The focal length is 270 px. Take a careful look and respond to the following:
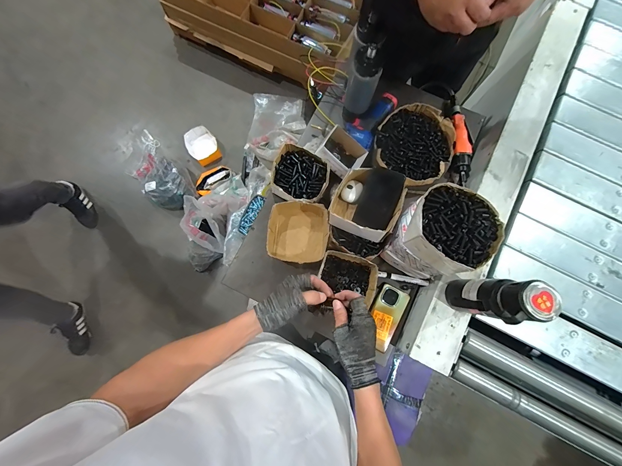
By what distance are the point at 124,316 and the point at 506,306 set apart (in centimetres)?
147.1

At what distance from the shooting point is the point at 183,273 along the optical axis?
1308 mm

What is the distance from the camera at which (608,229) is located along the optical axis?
68.3cm

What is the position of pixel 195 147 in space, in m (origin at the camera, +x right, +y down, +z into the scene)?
(-0.620, -0.462, 1.425)

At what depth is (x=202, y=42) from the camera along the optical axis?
5.075 feet

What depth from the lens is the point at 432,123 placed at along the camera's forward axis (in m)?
0.750

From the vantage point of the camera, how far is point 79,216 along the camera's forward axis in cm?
131.6

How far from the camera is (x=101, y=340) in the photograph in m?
1.214

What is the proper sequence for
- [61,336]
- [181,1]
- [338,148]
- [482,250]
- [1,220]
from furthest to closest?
[181,1] > [61,336] > [1,220] > [338,148] > [482,250]

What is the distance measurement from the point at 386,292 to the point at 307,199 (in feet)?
1.057

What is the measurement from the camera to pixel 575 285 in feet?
2.120

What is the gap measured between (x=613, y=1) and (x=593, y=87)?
0.340 m

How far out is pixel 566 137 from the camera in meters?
0.732

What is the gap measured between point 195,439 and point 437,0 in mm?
743

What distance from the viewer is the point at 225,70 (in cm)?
157.0

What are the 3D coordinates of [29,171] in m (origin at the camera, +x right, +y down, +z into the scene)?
(-1.438, -0.313, 1.360)

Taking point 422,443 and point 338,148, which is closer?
point 338,148

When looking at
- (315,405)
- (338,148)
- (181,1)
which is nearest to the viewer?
(315,405)

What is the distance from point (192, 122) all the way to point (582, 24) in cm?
163.2

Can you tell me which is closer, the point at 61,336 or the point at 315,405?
the point at 315,405

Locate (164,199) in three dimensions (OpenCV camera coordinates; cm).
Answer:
(-71.4, -16.3, 129.9)

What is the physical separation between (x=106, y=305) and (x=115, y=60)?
1250 millimetres

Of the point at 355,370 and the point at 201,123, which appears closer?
the point at 355,370
